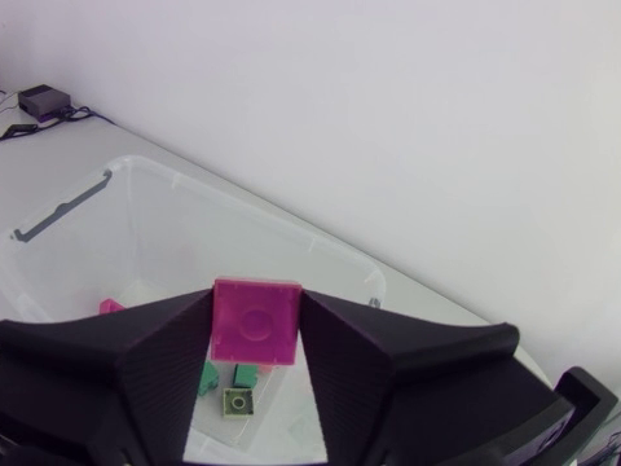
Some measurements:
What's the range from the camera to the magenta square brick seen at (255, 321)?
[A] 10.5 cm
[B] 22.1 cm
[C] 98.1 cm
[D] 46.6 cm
[A] 10.5 cm
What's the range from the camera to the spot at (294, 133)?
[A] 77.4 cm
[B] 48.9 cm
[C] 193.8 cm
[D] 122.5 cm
[B] 48.9 cm
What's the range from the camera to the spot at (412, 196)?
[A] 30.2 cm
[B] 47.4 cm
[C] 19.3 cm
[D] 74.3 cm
[B] 47.4 cm
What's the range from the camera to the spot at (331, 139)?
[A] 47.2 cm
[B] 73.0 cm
[A] 47.2 cm
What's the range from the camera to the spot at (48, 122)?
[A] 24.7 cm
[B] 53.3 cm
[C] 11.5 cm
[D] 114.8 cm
[B] 53.3 cm
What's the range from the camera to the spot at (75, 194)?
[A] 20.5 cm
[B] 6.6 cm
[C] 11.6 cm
[A] 20.5 cm
